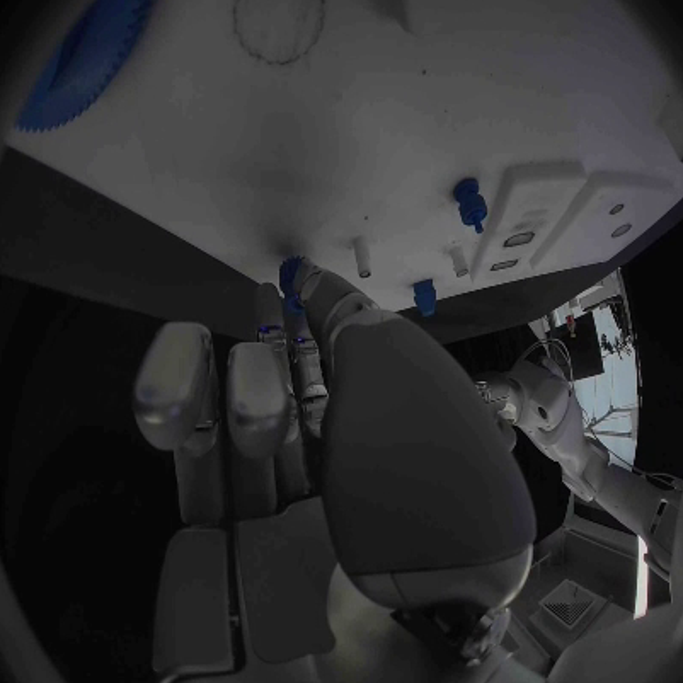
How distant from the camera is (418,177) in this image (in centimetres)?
9.1

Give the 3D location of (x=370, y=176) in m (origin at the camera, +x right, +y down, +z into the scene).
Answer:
(0.012, -0.056, 0.088)

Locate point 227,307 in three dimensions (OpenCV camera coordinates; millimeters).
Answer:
(-96, -24, 181)

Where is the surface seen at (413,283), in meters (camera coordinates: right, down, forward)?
(0.066, -0.043, 0.204)

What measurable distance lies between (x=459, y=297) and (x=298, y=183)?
0.790 ft

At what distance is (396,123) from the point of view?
0.065 meters

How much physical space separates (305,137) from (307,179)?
0.018 meters

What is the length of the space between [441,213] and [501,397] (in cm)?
26.3

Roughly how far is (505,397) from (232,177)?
362 millimetres

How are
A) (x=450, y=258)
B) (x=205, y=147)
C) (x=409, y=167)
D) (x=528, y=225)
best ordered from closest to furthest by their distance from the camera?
(x=205, y=147) < (x=409, y=167) < (x=528, y=225) < (x=450, y=258)

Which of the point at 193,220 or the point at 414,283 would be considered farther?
the point at 414,283

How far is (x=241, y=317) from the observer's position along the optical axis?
0.676ft

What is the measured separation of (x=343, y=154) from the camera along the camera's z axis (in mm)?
76

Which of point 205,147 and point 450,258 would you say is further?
point 450,258

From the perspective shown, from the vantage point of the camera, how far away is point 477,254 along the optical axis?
0.158 meters

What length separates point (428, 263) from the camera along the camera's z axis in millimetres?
171

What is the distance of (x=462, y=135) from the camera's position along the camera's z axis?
2.73 inches

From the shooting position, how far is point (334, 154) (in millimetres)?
75

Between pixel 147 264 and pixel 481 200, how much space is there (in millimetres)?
183

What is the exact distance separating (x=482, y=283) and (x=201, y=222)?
0.817ft

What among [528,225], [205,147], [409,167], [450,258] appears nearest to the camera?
[205,147]

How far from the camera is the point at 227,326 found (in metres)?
0.216

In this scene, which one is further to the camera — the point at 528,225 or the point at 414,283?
the point at 414,283
